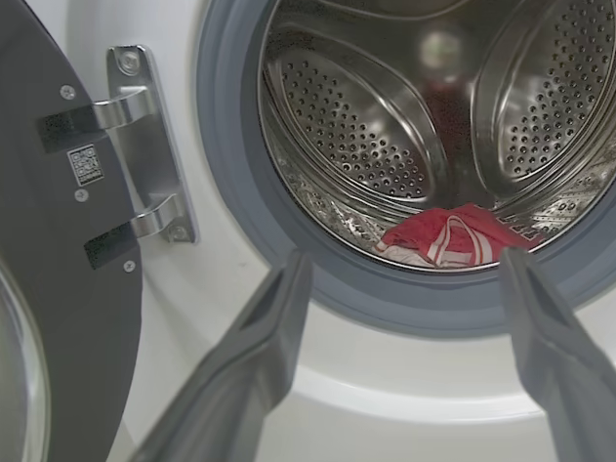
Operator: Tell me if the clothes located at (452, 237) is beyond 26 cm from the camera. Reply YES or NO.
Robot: YES
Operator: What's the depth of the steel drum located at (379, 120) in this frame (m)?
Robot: 0.740 m
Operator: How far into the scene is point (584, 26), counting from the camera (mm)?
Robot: 604 mm
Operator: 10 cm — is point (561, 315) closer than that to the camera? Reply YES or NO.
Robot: YES
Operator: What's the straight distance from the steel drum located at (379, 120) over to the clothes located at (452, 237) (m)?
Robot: 0.279 m
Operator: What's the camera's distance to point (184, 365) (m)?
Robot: 0.434 m
